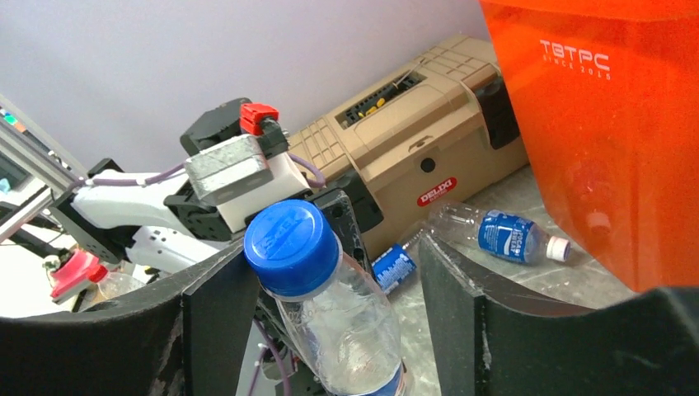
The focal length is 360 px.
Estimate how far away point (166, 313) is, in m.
0.072
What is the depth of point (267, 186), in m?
0.229
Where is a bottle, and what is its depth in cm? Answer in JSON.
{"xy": [340, 319], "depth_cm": 13.7}
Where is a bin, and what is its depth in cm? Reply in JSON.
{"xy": [598, 58], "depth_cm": 26.4}
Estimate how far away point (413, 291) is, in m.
0.578
